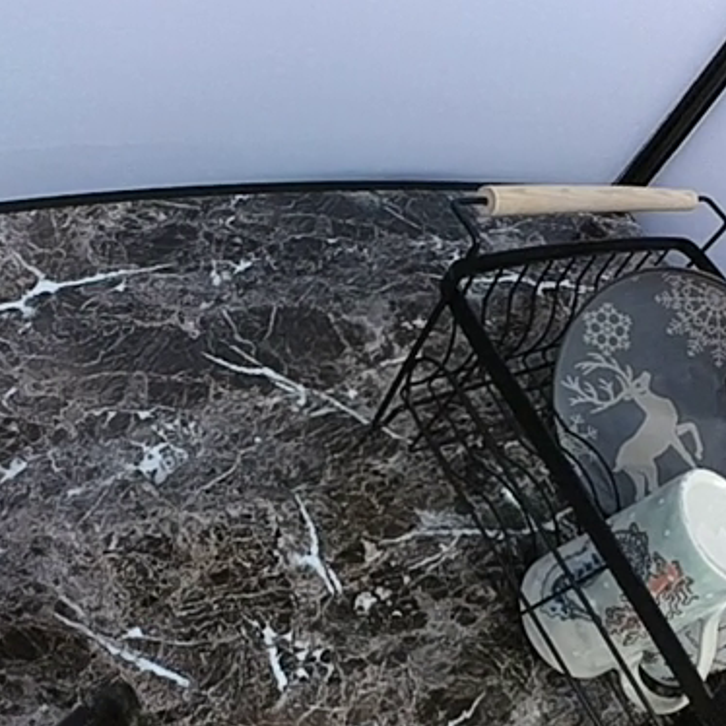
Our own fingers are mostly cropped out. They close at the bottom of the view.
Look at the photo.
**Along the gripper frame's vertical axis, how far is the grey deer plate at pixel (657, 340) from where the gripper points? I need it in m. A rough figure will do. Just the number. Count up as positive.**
-0.08

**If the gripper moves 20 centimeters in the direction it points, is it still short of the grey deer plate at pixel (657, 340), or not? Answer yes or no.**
Yes.

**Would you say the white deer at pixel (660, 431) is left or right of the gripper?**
right

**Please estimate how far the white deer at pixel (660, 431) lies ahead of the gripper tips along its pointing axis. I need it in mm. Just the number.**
330

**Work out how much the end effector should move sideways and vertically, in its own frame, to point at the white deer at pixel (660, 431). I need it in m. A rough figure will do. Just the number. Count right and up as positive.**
[+0.17, -0.13]

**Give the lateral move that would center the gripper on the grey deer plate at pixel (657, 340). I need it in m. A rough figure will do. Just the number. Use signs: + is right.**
+0.17

